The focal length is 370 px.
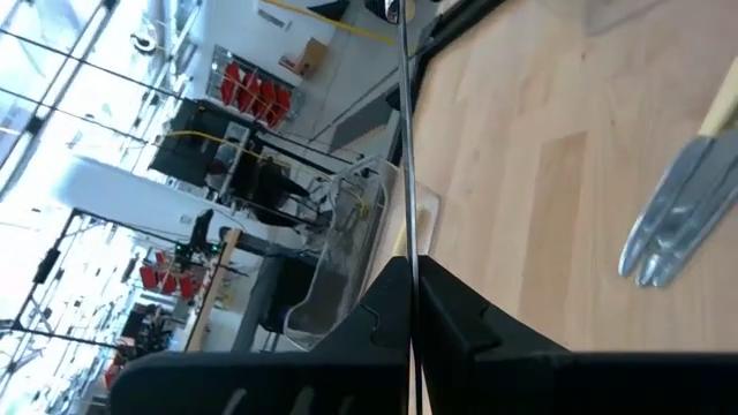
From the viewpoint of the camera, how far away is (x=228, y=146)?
2870 mm

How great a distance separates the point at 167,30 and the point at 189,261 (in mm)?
3074

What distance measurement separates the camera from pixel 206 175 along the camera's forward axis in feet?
9.349

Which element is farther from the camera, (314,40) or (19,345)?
(314,40)

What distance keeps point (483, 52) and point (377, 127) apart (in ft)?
9.174

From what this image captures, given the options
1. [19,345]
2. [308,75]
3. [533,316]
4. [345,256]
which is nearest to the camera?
[533,316]

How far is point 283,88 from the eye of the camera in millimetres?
5313

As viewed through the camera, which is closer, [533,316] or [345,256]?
[533,316]

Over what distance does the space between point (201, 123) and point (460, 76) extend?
2.656 metres

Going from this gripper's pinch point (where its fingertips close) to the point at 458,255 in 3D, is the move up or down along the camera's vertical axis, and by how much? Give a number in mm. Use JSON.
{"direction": "down", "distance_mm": 33}

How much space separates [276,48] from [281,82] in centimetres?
45.1

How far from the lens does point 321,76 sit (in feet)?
18.454

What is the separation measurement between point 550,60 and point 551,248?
0.231 metres

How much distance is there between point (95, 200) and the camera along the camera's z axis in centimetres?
332.2

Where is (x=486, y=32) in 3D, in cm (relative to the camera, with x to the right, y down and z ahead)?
(17.8, -27.8, 58.0)

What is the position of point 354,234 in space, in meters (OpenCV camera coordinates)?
(-0.031, 0.043, 0.666)

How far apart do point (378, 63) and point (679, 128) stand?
158.25 inches

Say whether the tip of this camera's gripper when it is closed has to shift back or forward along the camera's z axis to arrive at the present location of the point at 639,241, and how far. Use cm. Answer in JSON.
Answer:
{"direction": "forward", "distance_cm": 15.4}

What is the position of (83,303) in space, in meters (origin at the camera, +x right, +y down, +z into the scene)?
(-2.549, 0.824, 3.263)

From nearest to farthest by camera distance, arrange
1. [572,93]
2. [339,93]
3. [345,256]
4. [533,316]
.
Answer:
[533,316] < [572,93] < [345,256] < [339,93]

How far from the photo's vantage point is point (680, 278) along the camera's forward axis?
0.234m

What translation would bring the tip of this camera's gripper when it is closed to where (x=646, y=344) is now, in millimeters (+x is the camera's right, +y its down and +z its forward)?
(165, 66, 127)

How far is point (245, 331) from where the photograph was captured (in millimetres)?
2681

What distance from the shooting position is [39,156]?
3.238 meters

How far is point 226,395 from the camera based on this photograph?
0.116 ft

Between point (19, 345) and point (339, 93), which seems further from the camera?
point (339, 93)

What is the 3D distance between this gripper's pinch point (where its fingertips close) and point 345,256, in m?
0.533
